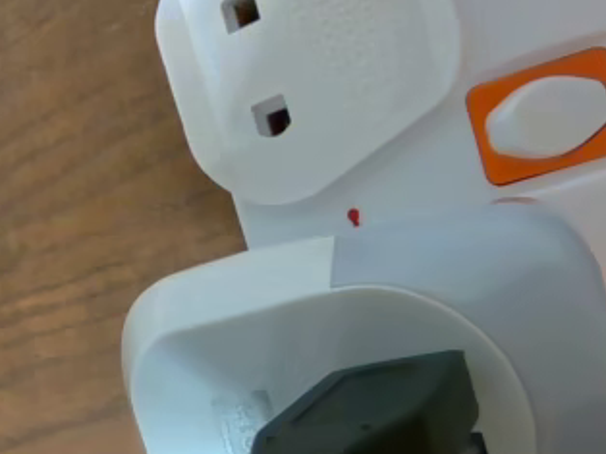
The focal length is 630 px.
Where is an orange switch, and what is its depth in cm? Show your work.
Pixel: (541, 93)
Edges: (535, 66), (563, 167)
Span in pixels = √((563 - 535)² + (167 - 66)²) = 105 px
Real span ≈ 1.5 cm
Depth = focal length × real span / span in pixels = 630 × 1.5 / 105 = 9.0 cm
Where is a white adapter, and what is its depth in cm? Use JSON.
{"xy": [303, 308], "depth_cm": 7.5}
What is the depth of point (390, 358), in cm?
7.0
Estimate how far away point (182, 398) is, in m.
0.09
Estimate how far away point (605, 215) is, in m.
0.09
